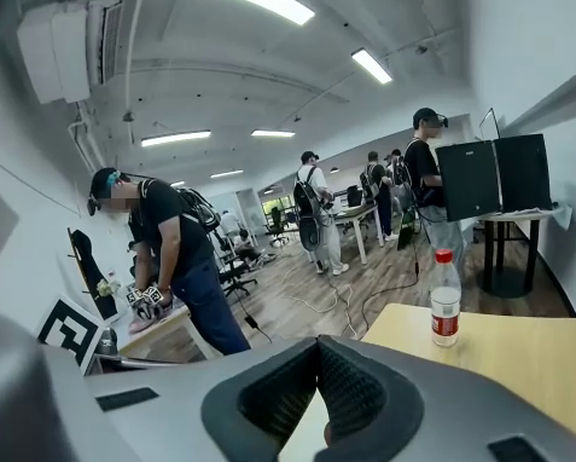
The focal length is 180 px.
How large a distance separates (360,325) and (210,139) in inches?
223.98

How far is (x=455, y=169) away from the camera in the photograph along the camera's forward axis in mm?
780

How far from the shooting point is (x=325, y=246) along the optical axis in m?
2.325

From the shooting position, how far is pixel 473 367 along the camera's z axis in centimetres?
18.8

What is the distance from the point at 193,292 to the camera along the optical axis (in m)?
1.041

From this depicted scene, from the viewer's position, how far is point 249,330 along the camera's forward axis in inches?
71.64

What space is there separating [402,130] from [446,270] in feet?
14.899

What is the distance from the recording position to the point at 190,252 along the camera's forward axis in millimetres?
1098

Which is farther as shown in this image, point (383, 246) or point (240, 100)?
point (240, 100)

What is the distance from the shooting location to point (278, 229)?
18.104 feet

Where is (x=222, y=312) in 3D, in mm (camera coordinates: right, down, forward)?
(-435, 518, 1112)

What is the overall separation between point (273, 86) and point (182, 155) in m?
3.565

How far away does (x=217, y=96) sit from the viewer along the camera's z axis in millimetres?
3166

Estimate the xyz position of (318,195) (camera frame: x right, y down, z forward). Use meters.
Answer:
(0.351, -0.427, 2.138)

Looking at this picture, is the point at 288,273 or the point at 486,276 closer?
the point at 486,276

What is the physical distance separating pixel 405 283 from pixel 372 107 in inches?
166.63

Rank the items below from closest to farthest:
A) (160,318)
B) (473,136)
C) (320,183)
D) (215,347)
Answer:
(160,318) < (215,347) < (320,183) < (473,136)

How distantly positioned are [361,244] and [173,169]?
6140mm

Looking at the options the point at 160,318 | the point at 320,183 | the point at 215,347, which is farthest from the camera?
the point at 320,183

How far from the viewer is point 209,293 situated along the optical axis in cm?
107.4

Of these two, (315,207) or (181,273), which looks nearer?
(181,273)

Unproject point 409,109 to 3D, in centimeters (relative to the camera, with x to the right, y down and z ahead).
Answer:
(256.3, -277.2, 310.6)

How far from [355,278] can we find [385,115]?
3.916m
